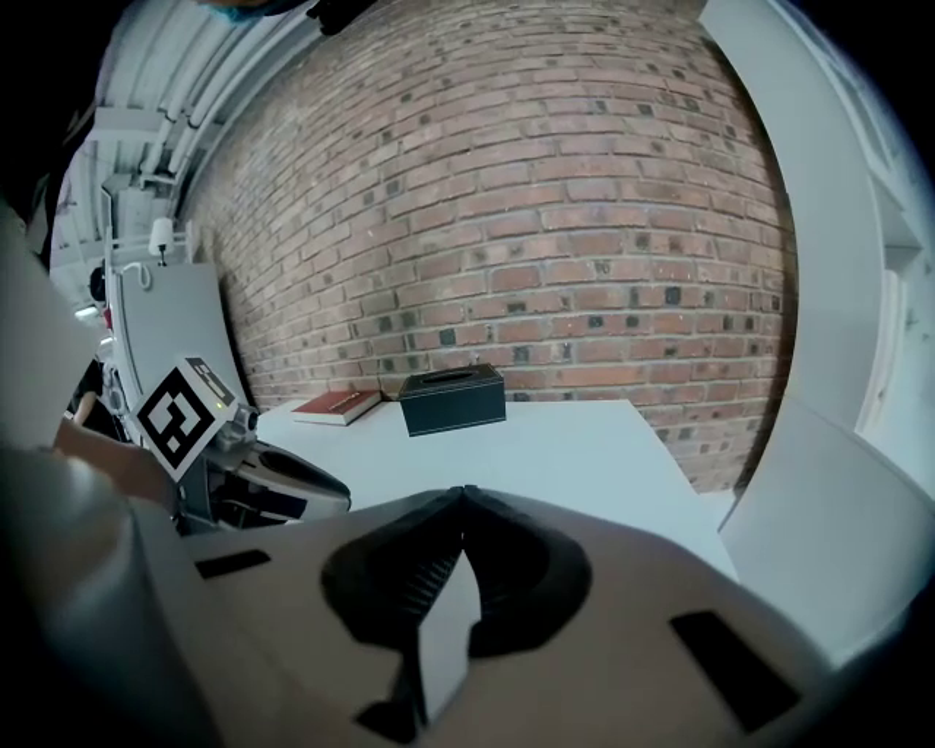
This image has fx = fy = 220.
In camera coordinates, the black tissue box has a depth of 41 centimeters.
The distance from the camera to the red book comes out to 54 centimeters.
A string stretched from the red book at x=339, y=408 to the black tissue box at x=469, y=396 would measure 37 centimeters.
